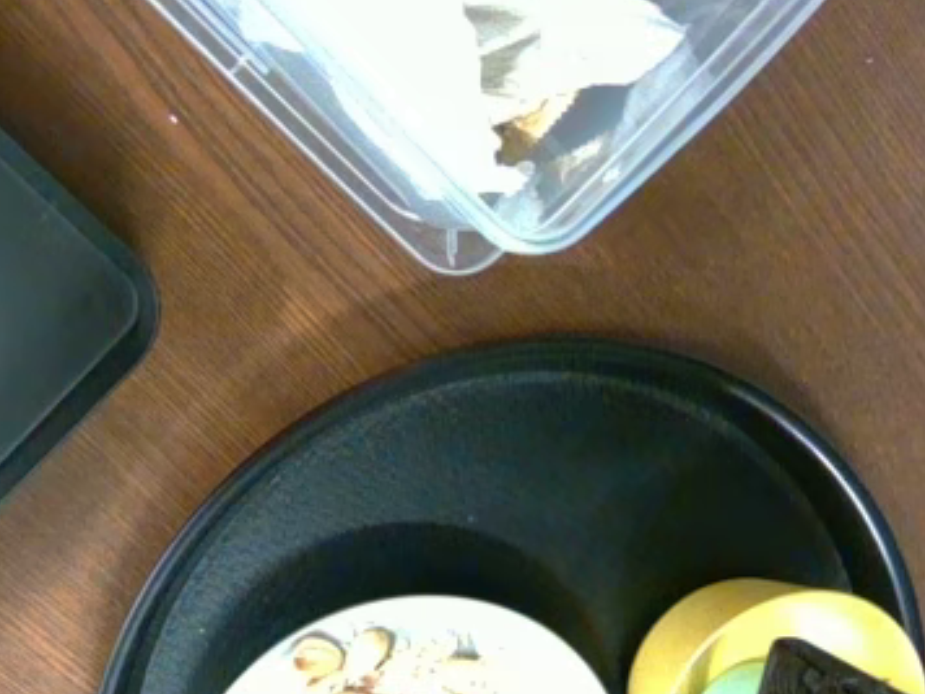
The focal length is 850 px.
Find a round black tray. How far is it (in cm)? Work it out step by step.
Position in the image: (565, 476)
Edge pixels: (111, 660), (837, 458)
Size in the image = sqrt((837 - 111)^2 + (660 - 458)^2) = 754 px
Actual size ≈ 30.5 cm
Depth = focal length * actual size / size in the image = 850 * 30.5 / 754 = 34.4 cm
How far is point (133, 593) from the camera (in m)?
0.326
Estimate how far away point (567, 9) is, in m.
0.275
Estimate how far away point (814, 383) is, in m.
0.368
